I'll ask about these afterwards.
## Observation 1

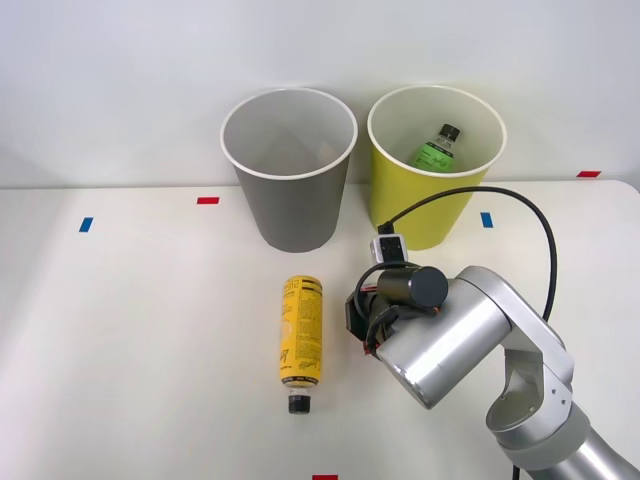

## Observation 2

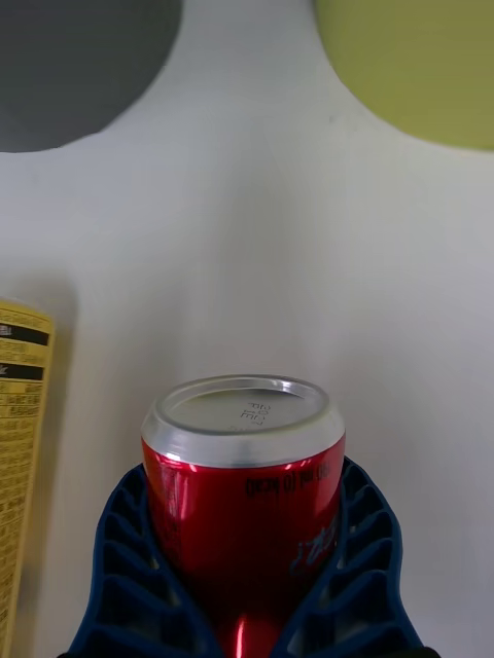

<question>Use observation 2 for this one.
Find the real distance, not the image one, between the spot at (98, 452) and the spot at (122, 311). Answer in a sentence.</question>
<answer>Taking depth into account, the spot at (98, 452) and the spot at (122, 311) are 6.5 cm apart.</answer>
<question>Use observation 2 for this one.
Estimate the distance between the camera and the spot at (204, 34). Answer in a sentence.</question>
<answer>The z-distance from the camera to the spot at (204, 34) is 20.9 cm.</answer>
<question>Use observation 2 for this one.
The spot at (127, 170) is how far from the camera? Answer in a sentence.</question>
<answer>The distance from the camera to the spot at (127, 170) comes out to 20.0 cm.</answer>
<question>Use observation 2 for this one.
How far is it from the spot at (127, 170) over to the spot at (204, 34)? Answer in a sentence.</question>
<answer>The real-world distance between the spot at (127, 170) and the spot at (204, 34) is approximately 8.4 cm.</answer>
